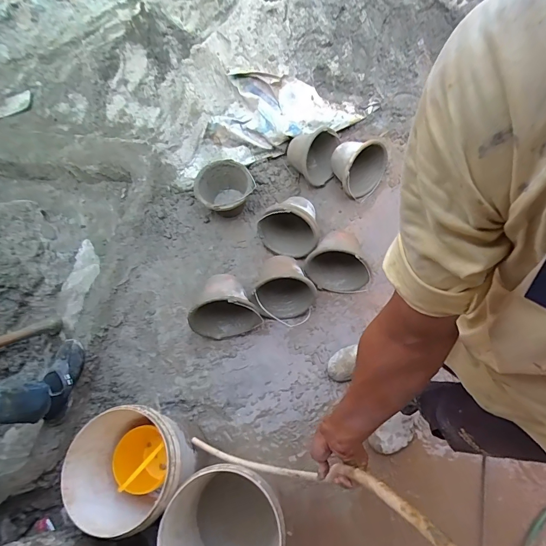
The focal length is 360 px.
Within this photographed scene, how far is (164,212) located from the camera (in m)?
1.640

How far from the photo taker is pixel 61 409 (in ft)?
3.955

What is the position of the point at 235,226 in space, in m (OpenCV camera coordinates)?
(-0.168, -0.209, 1.645)

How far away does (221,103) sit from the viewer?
5.669 ft

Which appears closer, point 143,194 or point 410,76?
point 143,194

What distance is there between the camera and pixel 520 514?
1126mm

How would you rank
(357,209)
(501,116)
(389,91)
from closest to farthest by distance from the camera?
(501,116) < (357,209) < (389,91)

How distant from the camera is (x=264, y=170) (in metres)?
1.681

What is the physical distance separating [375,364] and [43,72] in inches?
100.78

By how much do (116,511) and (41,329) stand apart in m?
0.699

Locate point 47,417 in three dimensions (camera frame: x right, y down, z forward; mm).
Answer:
(-739, 475, 1193)

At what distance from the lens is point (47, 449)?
1177 millimetres

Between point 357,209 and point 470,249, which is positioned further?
point 357,209

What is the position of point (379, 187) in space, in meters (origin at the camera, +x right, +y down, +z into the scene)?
(0.480, -0.386, 1.633)

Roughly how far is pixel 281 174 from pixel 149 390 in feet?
3.530

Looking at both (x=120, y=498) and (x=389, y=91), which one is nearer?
(x=120, y=498)

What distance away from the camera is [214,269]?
1522 millimetres

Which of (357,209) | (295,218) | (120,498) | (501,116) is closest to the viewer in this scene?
(501,116)

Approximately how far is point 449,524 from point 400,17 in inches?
85.13

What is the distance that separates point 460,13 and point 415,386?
2194 mm

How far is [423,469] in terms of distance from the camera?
1.198 meters

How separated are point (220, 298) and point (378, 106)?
126.7cm

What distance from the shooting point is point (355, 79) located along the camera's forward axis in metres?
1.787
